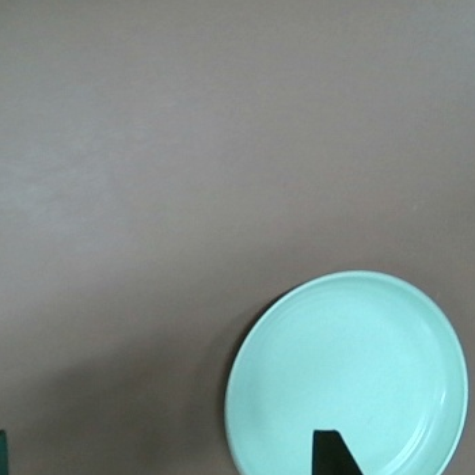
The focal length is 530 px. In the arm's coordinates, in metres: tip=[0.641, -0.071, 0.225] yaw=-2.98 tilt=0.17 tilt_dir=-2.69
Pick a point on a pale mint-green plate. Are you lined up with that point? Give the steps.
Pale mint-green plate: at (357, 356)
Going straight down, the gripper lands at: (130, 315)
Offset right in the image ~ 0.179 m
Offset up in the image ~ -0.042 m
Image right, in the arm's axes = (cos(yaw), sin(yaw)) = (cos(-2.98), sin(-2.98)) = (-0.987, -0.161)
Image up, in the arm's axes = (-sin(yaw), cos(yaw)) = (0.161, -0.987)
Move = offset right * image right + offset up * image up = 0.179 * (-0.987, -0.161) + (-0.042) * (0.161, -0.987) = (-0.183, 0.013) m
Goal = tip + move = (0.641, -0.071) + (-0.183, 0.013) = (0.458, -0.058) m
Length of the move = sqrt((-0.183)**2 + 0.013**2) = 0.183 m
Lined up (within 0.02 m)? 0.183 >= 0.02, so no
